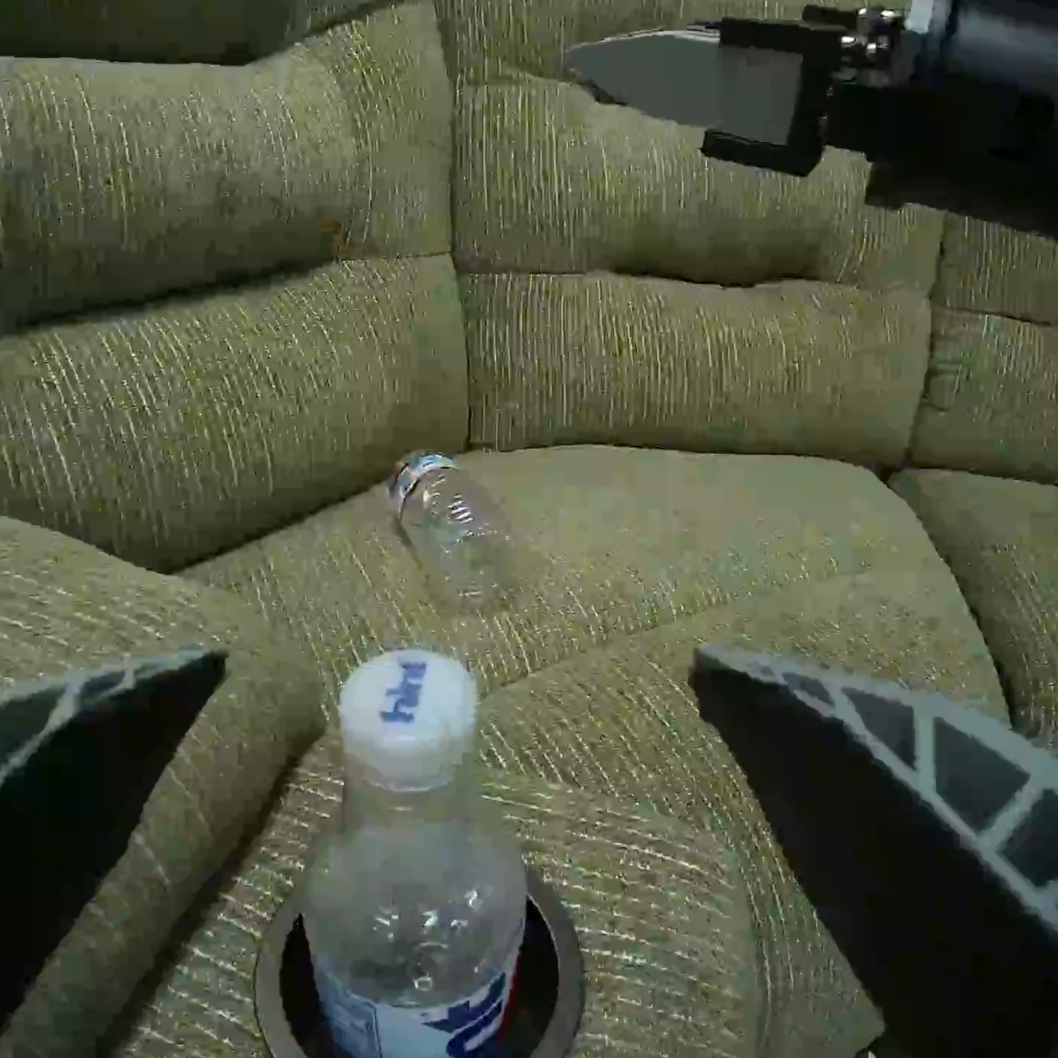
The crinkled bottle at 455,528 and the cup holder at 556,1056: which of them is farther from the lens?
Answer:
the crinkled bottle
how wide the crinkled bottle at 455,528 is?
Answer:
about 7.7 cm
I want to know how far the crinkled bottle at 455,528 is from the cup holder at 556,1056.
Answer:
about 38.4 cm
